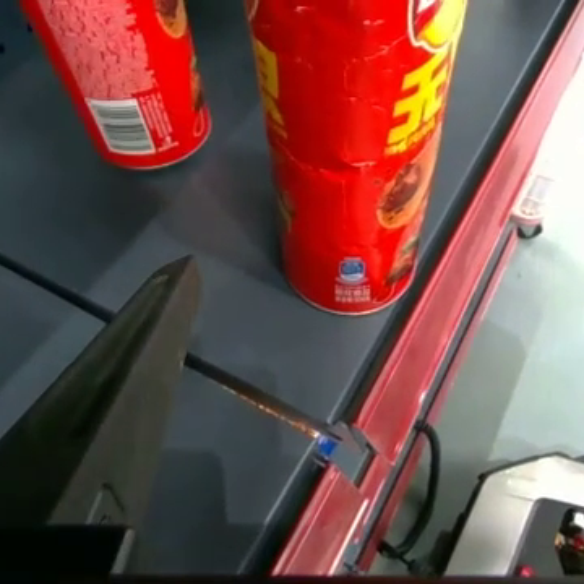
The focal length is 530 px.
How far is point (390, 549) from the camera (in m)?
1.003
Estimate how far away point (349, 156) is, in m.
0.172
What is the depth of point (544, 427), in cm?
118.0
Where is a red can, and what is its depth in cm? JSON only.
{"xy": [119, 41], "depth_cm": 22.0}
